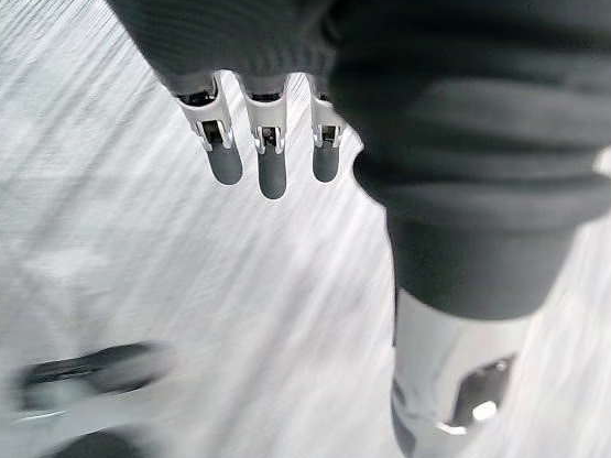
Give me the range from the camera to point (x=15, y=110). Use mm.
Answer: 471
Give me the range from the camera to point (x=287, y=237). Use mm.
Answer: 617
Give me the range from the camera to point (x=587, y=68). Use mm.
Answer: 42
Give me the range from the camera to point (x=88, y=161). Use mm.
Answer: 501
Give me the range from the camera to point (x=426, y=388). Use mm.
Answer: 71
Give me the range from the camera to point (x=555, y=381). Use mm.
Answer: 954
